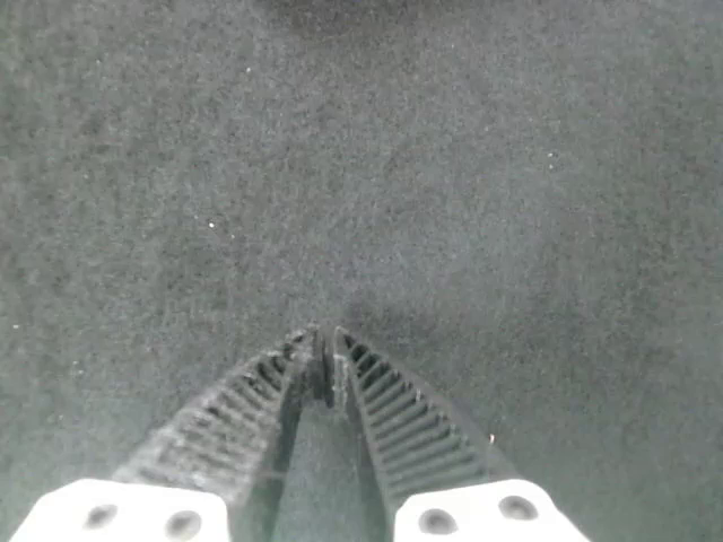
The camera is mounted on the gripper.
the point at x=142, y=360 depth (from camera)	13.7 centimetres
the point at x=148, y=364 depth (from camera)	13.6 centimetres
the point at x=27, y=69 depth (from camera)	14.3 centimetres
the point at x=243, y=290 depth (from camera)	14.1 centimetres
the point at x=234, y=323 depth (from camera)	14.0 centimetres
